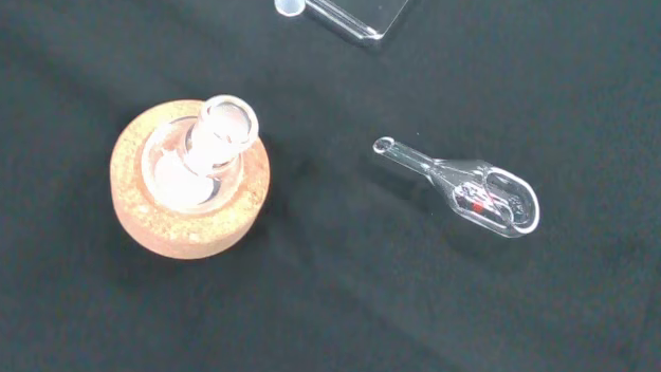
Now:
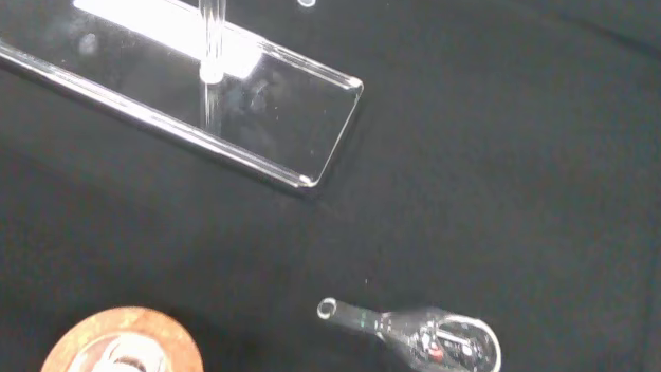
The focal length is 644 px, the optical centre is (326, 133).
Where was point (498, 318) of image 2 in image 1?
[536, 187]
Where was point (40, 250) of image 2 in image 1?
[117, 43]
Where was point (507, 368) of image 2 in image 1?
[539, 230]
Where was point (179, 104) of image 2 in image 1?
out of view
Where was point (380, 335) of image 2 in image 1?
[429, 178]
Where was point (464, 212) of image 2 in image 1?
[516, 91]
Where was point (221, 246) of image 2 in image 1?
[287, 75]
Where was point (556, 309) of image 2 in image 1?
[590, 189]
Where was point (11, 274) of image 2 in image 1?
[87, 58]
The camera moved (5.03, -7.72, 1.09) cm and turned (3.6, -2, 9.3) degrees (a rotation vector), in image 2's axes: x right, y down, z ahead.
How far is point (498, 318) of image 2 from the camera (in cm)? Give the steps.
Same point in image 1: (536, 187)
Lens distortion: small
Without the rotation = (536, 187) rotated by (-3.6, 2, -9.3) degrees = (572, 192)
Parallax in y = 192 − 318 = -126 px
Pixels from centre = 192 − 133 = 59 px
Depth = (focal length × move down − pixels from centre × move ahead) ÷ parallax = (644 × (-7.72) − 59 × 1.09) ÷ (-126) = (-4971.68 − 64.31) ÷ (-126) = -5035.99 ÷ (-126) = 40.0 cm
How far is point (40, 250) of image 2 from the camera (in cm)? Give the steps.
Same point in image 1: (117, 43)
Lens distortion: small
Without the rotation = (117, 43) rotated by (-3.6, 2, -9.3) degrees = (134, 117)
Parallax in y = 117 − 250 = -133 px
Pixels from centre = 117 − 133 = -16 px
Depth = (focal length × move down − pixels from centre × move ahead) ÷ parallax = (644 × (-7.72) − (-16) × 1.09) ÷ (-133) = (-4971.68 − (-17.44)) ÷ (-133) = -4954.24 ÷ (-133) = 37.2 cm
